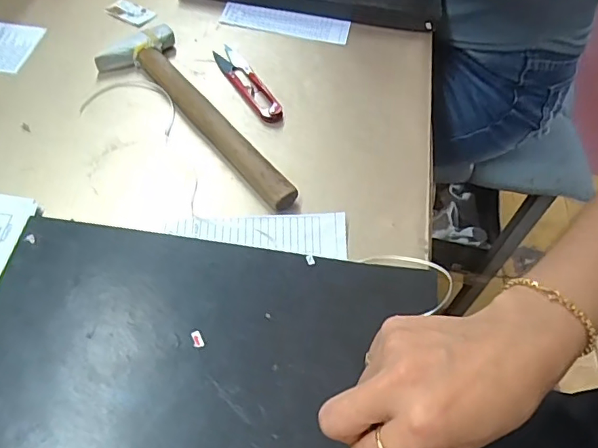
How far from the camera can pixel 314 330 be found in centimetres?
34.3

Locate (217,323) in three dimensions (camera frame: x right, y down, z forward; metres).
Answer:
(-0.055, 0.067, 0.341)

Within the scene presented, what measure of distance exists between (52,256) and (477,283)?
0.860 metres

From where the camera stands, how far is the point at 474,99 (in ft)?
2.155

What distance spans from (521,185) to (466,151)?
5.00 inches

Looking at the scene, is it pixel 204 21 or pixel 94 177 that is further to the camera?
pixel 204 21

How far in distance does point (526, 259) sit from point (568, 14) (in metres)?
0.811

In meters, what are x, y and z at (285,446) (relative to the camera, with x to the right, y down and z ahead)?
(-0.008, 0.132, 0.301)

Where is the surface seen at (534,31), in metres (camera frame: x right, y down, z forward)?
(0.280, -0.229, 0.603)

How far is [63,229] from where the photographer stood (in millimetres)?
373

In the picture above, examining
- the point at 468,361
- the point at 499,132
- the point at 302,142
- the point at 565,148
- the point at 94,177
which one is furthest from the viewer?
the point at 565,148

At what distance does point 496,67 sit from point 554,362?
474mm

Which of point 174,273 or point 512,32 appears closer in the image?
point 174,273

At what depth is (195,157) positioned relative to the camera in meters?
0.450

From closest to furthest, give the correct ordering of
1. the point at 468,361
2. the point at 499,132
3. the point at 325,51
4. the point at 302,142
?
the point at 468,361 → the point at 302,142 → the point at 325,51 → the point at 499,132

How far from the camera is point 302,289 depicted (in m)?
0.359

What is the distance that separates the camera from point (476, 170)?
30.28 inches

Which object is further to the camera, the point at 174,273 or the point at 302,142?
the point at 302,142

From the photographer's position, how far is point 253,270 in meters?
0.367

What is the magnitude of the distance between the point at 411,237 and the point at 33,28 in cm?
43.6

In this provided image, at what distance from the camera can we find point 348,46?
21.89 inches

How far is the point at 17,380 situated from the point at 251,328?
146 mm

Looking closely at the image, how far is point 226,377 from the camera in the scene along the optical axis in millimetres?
321
